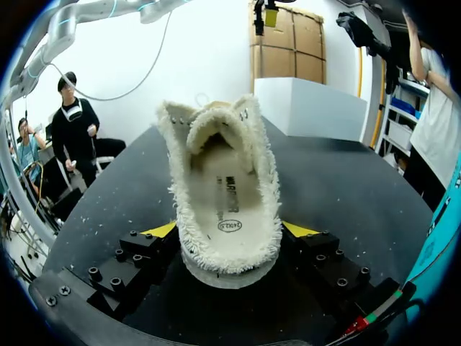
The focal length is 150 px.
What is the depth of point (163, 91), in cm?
127.5
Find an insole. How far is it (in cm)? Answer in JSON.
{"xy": [226, 202], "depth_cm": 13.0}
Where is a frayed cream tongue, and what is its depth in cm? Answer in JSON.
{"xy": [221, 120], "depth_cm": 12.7}
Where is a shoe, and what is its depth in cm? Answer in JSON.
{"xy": [225, 187], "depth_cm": 14.4}
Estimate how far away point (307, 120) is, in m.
0.32
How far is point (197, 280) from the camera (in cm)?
8.8
